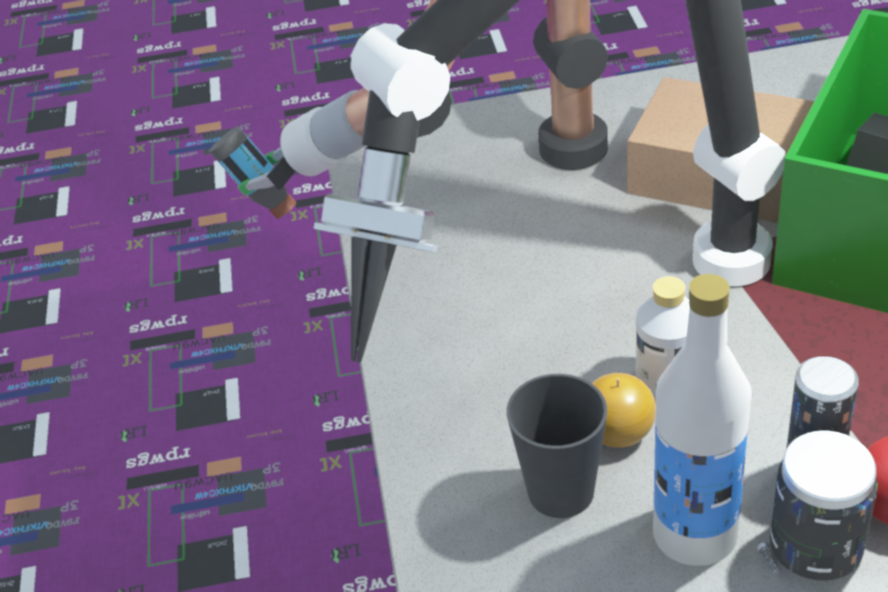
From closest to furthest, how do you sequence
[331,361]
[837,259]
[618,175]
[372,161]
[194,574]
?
[372,161] → [837,259] → [618,175] → [194,574] → [331,361]

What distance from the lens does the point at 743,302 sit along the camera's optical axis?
1394mm

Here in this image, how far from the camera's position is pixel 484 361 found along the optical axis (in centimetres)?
136.7

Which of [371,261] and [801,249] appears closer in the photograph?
[371,261]

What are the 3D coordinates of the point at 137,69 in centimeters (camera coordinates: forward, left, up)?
(328.4, 77.4, 57.1)

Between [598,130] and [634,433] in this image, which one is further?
[598,130]

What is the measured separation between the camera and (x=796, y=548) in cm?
111.0

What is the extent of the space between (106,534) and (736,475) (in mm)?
1399

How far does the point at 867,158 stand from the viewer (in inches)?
57.78

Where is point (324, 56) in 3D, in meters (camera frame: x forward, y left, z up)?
(3.245, 0.299, 0.596)

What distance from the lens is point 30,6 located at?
3.58 m

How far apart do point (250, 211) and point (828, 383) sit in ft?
6.13

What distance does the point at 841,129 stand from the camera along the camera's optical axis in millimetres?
1510

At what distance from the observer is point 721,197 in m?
1.36

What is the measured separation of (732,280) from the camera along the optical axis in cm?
140.4

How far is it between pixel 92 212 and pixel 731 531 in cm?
204.4

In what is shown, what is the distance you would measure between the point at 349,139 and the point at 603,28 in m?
2.01
